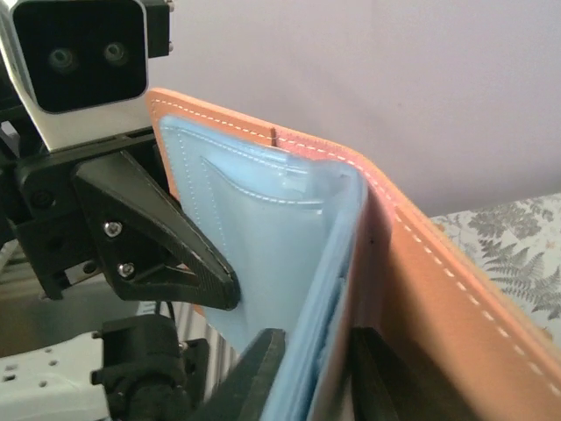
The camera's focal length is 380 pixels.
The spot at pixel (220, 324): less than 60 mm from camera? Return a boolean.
false
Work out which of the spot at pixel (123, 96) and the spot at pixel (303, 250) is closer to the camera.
the spot at pixel (303, 250)
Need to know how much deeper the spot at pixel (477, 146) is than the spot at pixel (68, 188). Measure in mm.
426 mm
